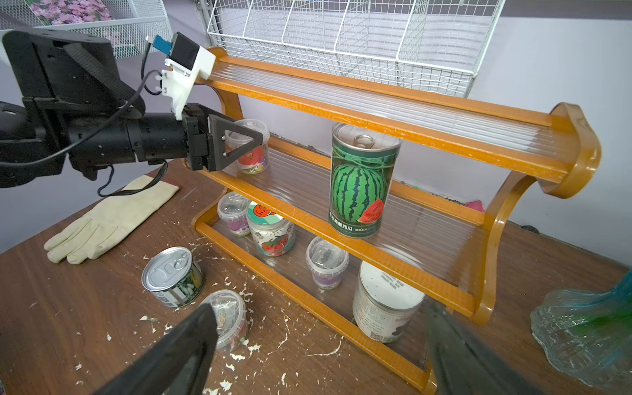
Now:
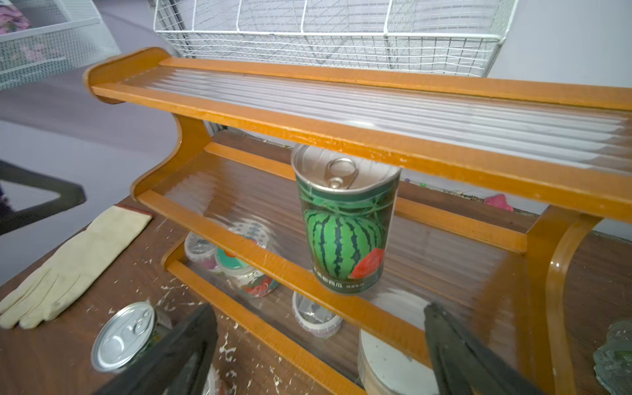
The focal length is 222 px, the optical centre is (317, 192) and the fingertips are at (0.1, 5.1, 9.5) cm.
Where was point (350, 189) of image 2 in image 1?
[370, 149]
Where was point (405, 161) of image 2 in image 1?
[404, 134]
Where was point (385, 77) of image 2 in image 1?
[394, 89]
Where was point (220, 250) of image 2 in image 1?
[250, 210]
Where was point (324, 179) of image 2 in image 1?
[353, 144]
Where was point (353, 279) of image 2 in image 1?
[361, 223]
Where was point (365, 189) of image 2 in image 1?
[379, 150]
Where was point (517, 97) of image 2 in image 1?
[481, 111]
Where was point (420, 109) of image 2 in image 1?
[415, 111]
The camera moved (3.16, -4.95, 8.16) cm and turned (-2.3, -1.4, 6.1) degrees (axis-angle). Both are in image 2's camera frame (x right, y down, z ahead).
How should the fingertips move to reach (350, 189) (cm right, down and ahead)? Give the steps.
In image 1: (370, 149)
Lens distortion: small, but non-square pixels can throw off triangulation
Estimated depth ≈ 12.5 cm
Right of the camera = (x − centre x) × depth ÷ focal length = (350 − 317) × 12.5 ÷ 222 = 1.9 cm
Down from the camera = (y − centre y) × depth ÷ focal length = (189 − 192) × 12.5 ÷ 222 = -0.2 cm
From the fingertips = (right, down, depth) − fingertips = (1.9, -0.2, 12.5) − (0.1, 5.1, 9.5) = (1.8, -5.3, 3.0) cm
Would the fingertips close on that exact spot? no
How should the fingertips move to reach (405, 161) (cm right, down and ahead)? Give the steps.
In image 1: (404, 134)
Lens distortion: small, but non-square pixels can throw off triangulation
Estimated depth ≈ 11.4 cm
Right of the camera = (x − centre x) × depth ÷ focal length = (405 − 317) × 11.4 ÷ 222 = 4.5 cm
Down from the camera = (y − centre y) × depth ÷ focal length = (161 − 192) × 11.4 ÷ 222 = -1.6 cm
From the fingertips = (right, down, depth) − fingertips = (4.5, -1.6, 11.4) − (0.1, 5.1, 9.5) = (4.4, -6.7, 1.9) cm
Would the fingertips close on that exact spot? no
